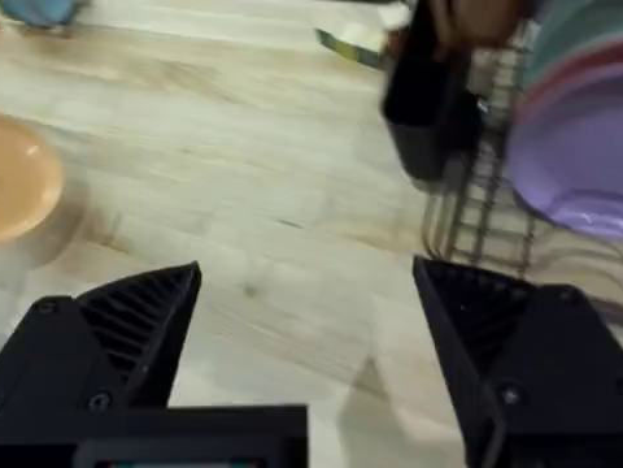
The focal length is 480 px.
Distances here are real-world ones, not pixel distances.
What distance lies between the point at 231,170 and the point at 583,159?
1.195ft

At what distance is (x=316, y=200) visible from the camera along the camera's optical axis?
1.729 ft

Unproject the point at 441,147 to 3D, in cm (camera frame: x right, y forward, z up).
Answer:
(11.3, 41.5, 7.5)

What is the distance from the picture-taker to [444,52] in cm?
40.9

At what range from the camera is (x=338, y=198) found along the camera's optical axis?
20.56 inches

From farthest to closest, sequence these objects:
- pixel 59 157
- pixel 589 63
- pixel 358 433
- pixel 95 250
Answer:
pixel 59 157, pixel 95 250, pixel 358 433, pixel 589 63

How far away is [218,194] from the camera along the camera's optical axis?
559mm

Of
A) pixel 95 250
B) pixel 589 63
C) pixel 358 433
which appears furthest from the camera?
pixel 95 250

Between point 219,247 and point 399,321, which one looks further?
point 219,247

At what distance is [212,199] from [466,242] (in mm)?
288

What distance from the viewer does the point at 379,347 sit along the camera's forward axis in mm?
453

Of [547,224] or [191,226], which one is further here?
[191,226]

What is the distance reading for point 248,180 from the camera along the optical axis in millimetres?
558

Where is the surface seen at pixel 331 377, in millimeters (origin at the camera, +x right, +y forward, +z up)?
(19, 453, -136)

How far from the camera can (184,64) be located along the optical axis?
2.143ft

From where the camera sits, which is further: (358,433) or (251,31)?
(251,31)

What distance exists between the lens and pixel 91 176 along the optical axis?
0.615 metres

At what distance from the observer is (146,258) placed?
1.800ft

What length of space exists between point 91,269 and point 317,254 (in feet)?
0.901

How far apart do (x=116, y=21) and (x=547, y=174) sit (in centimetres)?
65.3

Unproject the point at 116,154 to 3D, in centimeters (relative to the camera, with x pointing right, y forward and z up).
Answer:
(-25.8, 62.0, 10.6)

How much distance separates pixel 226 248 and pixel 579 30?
1.264 feet

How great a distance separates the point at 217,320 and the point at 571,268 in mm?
348
